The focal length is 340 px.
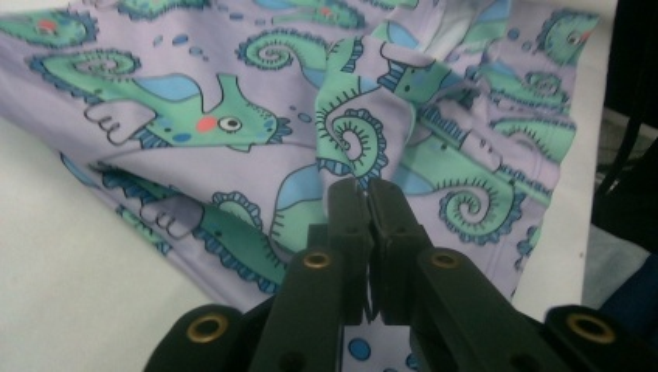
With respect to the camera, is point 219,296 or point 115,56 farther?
point 115,56

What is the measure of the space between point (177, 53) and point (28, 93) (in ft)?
0.235

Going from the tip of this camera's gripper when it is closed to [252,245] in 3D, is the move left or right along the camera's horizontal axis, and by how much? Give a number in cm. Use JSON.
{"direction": "left", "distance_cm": 3.7}

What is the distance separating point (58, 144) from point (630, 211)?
0.497 m

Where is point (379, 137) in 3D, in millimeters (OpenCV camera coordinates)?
(22, -22, 151)

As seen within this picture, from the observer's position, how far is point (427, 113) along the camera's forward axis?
181 millimetres

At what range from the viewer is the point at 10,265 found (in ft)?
0.404

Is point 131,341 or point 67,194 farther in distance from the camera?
point 67,194

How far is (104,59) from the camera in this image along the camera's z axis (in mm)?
174

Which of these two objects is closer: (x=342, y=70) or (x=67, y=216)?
(x=67, y=216)

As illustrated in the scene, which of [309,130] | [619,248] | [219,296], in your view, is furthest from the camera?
[619,248]

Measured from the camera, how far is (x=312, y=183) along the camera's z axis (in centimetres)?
13.5

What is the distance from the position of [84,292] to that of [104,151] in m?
0.053

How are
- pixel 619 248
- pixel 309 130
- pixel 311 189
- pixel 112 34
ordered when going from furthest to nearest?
pixel 619 248 → pixel 112 34 → pixel 309 130 → pixel 311 189

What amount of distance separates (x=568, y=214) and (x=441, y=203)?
0.077 m

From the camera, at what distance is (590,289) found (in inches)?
9.70

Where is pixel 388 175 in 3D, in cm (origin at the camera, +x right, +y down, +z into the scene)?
(2.5, -0.4, 14.2)

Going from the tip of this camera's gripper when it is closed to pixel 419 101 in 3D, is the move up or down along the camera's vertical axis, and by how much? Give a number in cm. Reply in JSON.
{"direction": "up", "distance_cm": 5.1}

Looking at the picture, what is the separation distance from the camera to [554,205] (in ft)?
0.587

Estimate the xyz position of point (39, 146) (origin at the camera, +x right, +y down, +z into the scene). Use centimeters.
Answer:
(-13.1, -1.8, 15.1)

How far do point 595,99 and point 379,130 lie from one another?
0.194 meters

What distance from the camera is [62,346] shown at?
0.368 ft

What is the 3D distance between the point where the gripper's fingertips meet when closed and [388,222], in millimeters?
31

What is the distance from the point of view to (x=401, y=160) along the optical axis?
16.7 cm

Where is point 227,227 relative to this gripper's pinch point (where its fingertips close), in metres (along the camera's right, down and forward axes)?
(-0.047, 0.008, 0.010)

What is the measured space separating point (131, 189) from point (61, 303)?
0.150 feet

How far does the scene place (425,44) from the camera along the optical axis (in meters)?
0.216
